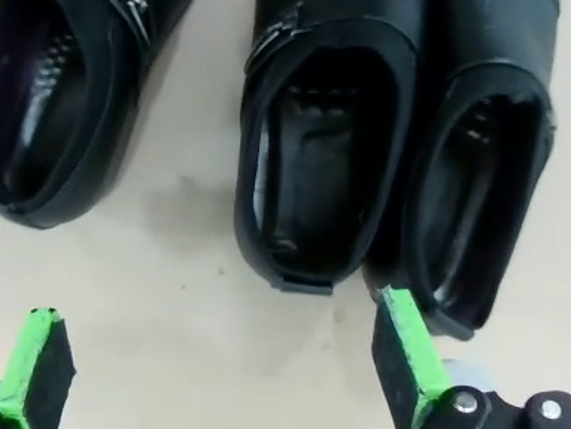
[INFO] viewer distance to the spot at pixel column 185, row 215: 31.7 centimetres.
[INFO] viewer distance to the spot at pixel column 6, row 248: 31.7 centimetres.
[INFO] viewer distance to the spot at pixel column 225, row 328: 33.1 centimetres.
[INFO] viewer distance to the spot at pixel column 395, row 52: 21.2 centimetres.
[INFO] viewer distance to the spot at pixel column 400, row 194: 24.7 centimetres.
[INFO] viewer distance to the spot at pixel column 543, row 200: 32.4 centimetres.
